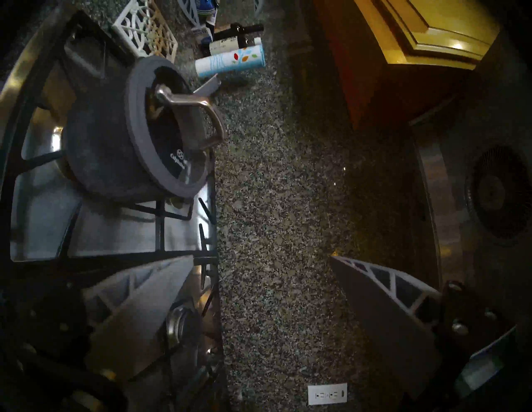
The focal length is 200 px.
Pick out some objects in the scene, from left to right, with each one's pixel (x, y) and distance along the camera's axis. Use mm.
- white lattice trivet: [141, 25], 295 mm
- black cooking pot: [143, 135], 152 mm
- dark bottle: [230, 44], 615 mm
- dark bottle: [235, 30], 644 mm
- white blue cylindrical canister: [246, 58], 557 mm
- white electrical outlet: [326, 394], 476 mm

